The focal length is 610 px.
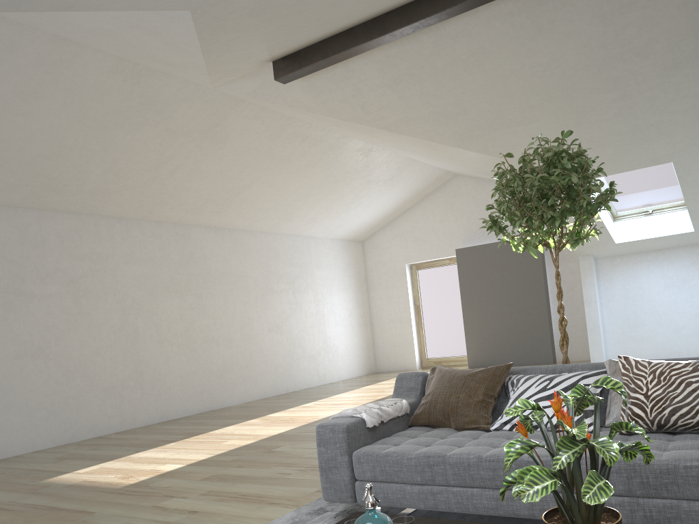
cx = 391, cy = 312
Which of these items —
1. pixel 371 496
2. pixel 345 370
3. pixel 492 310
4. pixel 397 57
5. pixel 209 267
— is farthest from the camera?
pixel 345 370

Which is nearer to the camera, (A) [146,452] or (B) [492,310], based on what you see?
(A) [146,452]

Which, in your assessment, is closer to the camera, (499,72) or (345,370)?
(499,72)

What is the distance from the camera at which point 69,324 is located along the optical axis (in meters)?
7.28

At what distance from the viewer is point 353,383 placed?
35.2 feet

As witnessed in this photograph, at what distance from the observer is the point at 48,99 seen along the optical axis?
5637 millimetres

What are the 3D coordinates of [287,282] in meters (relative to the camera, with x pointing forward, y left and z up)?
(10.65, 1.84, 0.53)

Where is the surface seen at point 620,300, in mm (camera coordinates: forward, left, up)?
(9299, -3521, 180)

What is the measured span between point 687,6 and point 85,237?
6936 mm

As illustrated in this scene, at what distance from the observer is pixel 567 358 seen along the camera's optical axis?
3.64 meters

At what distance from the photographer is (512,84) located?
5961 mm

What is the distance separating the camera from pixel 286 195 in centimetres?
941

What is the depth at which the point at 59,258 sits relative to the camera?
726 cm

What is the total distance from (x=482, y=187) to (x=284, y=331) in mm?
4511

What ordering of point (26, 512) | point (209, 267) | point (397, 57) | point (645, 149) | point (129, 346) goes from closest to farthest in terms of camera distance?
1. point (26, 512)
2. point (397, 57)
3. point (645, 149)
4. point (129, 346)
5. point (209, 267)

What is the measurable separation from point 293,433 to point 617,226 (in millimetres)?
5705

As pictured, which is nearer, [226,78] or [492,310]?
[226,78]

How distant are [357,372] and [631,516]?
10.0 metres

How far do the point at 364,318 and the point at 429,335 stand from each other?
4.59 feet

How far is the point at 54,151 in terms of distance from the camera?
20.7 ft

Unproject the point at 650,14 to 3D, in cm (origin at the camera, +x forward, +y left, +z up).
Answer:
(503, -215, 247)

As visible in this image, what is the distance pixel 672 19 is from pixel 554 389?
3.84m

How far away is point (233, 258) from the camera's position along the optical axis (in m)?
9.63
